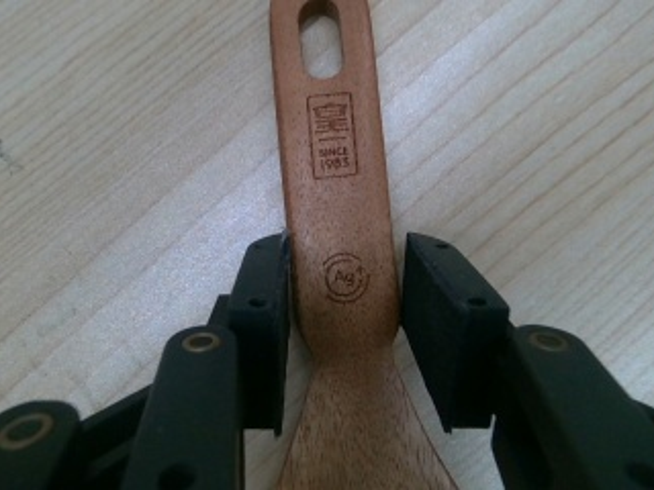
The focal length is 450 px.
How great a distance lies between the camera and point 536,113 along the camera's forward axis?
0.378ft

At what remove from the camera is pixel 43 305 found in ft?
0.373

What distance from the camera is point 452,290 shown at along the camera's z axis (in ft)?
0.246

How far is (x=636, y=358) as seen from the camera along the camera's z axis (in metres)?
0.114

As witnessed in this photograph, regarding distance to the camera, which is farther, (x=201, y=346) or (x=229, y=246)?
(x=229, y=246)

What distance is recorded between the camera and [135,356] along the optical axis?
0.114m

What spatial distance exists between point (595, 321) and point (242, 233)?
9.2 cm

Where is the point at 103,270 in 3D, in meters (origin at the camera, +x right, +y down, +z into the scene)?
(-0.059, 0.007, 0.114)

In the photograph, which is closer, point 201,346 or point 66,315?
point 201,346

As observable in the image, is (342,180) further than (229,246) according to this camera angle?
No

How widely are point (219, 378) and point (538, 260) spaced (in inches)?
3.46

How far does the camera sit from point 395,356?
3.85 inches

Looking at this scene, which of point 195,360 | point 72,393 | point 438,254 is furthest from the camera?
point 72,393

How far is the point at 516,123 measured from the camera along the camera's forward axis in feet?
0.378

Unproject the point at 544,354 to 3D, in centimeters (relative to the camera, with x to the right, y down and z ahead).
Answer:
(3.2, 1.6, 6.6)

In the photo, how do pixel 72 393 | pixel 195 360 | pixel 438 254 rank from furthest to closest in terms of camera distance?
1. pixel 72 393
2. pixel 438 254
3. pixel 195 360

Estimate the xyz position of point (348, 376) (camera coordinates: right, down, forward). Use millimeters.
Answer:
(4, 26, 89)

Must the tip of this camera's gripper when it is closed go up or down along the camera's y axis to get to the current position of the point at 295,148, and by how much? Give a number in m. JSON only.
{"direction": "up", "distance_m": 0.027}

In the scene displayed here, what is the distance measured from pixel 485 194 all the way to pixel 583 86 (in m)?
0.037

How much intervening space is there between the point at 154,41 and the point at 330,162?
6.4 centimetres

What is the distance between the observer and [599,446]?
0.164ft

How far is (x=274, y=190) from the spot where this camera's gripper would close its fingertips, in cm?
2.7

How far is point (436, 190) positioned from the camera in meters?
0.115

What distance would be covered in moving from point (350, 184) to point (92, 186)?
0.071 metres

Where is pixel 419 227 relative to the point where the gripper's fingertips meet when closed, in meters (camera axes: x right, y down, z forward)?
(0.021, -0.012, 0.001)

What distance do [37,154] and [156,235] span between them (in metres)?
0.040

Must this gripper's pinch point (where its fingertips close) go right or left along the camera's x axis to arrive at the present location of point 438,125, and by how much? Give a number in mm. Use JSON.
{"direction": "right", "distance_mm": 25}
